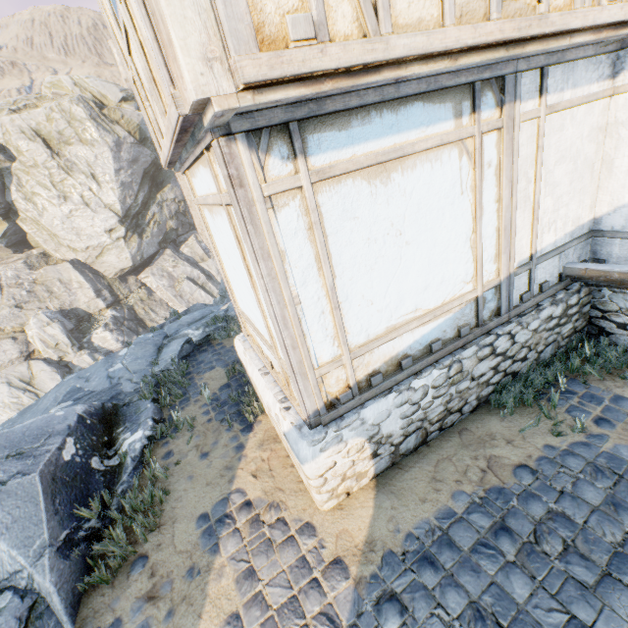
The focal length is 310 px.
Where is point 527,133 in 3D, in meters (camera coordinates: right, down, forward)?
(2.40, -2.03, 3.54)

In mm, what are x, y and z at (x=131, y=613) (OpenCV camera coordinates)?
(-1842, 3034, 3178)

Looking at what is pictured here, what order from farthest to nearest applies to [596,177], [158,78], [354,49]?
1. [596,177]
2. [158,78]
3. [354,49]

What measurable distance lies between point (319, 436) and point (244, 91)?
9.97 ft

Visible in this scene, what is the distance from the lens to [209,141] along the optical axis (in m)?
2.34

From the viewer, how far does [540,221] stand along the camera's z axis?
4.10 meters

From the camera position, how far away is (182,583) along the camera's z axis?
3.32m

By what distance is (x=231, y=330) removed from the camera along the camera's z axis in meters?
8.59

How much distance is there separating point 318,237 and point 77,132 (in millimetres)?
33833

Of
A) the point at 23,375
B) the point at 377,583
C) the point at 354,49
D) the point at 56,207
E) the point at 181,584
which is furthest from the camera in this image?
the point at 56,207

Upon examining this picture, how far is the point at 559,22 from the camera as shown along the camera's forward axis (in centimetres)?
246

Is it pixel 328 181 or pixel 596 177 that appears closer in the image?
pixel 328 181

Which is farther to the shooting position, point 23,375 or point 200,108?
point 23,375

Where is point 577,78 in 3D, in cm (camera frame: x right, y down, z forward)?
(304, -271, 362)

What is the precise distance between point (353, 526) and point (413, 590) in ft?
2.54

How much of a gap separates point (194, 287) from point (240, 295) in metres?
28.3

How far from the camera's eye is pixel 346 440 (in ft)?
11.3

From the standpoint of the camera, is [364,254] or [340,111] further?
[364,254]

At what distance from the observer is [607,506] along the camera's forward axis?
302 centimetres

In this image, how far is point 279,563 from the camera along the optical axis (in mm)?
3262

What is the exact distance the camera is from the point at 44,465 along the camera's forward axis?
3922 millimetres

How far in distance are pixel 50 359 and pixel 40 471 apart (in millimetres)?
25377

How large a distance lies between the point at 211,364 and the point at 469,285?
5.72 metres
